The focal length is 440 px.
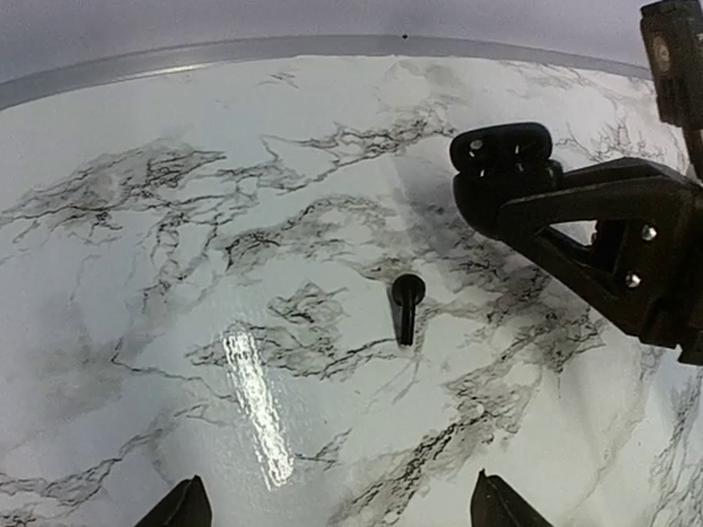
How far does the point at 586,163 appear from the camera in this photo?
0.976 feet

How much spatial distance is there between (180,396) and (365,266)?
0.102 meters

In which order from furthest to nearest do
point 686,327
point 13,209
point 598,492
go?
point 598,492
point 13,209
point 686,327

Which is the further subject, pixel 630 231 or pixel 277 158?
pixel 277 158

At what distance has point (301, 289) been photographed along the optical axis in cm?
19.6

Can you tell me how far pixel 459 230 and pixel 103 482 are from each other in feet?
0.686

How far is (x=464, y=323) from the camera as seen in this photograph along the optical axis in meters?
0.214

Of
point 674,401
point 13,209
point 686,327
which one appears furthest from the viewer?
point 674,401

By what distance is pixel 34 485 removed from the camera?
0.130 m

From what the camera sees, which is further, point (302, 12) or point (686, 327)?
point (302, 12)

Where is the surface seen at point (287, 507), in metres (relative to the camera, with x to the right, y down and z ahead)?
(-0.025, 0.098, 0.159)

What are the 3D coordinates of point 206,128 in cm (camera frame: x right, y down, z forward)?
(-7.4, -7.0, 21.4)

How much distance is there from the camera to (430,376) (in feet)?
0.651

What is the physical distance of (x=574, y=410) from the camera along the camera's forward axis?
0.704 ft

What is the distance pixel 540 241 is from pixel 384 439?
4.23 inches

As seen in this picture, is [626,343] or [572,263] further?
[626,343]

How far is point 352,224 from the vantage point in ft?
0.711

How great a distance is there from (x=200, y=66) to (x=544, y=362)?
0.256 m

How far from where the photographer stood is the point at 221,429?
16.4 centimetres

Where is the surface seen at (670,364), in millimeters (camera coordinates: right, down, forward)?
(226, 69, 252)

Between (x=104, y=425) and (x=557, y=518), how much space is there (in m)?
0.221

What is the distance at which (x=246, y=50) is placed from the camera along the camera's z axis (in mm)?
250

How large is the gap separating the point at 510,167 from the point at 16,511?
255 millimetres
